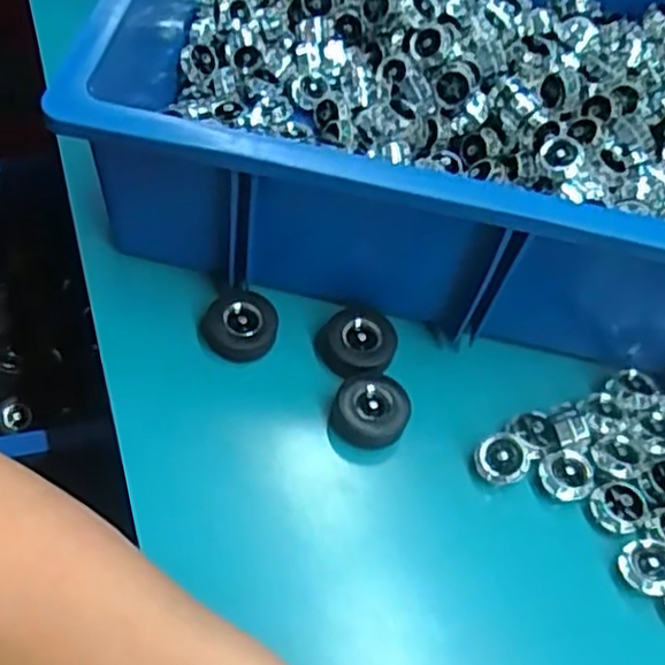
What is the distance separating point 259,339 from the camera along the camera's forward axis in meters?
0.405

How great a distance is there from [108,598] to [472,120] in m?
0.357

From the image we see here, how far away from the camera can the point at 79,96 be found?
35.8cm

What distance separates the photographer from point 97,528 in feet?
0.983

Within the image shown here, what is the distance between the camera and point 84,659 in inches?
10.83

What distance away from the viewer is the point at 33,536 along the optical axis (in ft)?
0.932

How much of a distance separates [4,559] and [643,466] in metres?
0.304

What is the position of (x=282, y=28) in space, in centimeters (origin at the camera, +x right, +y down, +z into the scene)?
(-3.6, -19.8, 52.8)

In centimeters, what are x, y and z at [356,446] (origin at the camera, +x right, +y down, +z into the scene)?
(1.0, 5.9, 39.3)

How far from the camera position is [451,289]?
0.409 meters

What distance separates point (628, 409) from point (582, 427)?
0.101 feet

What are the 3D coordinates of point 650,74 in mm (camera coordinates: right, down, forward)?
(199, -163, 542)

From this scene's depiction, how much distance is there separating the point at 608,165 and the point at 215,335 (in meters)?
0.260

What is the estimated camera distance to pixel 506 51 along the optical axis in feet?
1.690

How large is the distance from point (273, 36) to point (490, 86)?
0.143m

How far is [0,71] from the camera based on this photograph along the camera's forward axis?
1.320m

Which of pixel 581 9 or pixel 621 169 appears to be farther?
pixel 581 9

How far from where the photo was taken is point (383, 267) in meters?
0.419

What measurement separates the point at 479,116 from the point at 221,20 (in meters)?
0.177
